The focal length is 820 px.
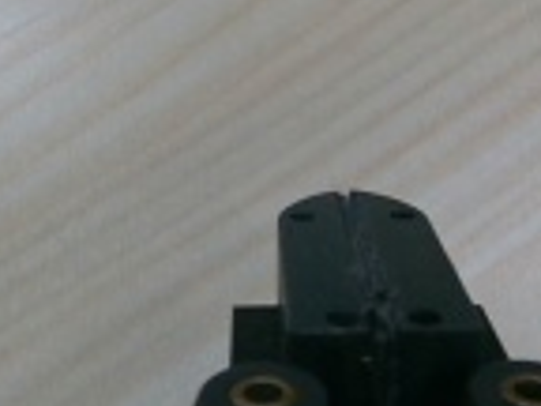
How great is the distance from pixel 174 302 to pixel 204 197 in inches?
0.86

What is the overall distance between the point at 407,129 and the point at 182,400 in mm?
66

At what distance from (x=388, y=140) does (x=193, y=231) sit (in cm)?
4.1

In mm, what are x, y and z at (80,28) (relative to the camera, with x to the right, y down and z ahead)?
(-42, -39, 181)

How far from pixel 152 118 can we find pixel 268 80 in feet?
0.082

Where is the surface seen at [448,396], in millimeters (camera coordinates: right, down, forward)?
(17, 18, 77)

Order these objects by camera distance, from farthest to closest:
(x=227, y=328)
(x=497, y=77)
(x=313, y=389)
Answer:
1. (x=497, y=77)
2. (x=227, y=328)
3. (x=313, y=389)

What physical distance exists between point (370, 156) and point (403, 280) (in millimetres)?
72

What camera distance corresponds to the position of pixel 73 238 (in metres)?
0.154

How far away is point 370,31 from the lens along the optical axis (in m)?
0.171

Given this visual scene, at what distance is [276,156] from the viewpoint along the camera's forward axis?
0.158 meters

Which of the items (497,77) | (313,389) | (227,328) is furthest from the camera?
(497,77)

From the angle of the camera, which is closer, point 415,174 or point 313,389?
point 313,389

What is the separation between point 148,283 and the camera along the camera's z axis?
0.486 feet

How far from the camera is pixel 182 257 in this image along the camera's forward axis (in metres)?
0.150

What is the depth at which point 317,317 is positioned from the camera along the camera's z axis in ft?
0.263

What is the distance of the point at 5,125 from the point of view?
0.170m

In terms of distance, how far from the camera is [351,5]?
0.176m

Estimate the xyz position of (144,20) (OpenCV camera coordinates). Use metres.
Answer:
(-0.028, -0.040, 0.180)

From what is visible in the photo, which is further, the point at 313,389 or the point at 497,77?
the point at 497,77

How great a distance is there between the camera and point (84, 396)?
139 millimetres

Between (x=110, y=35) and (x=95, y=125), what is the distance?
0.024 meters
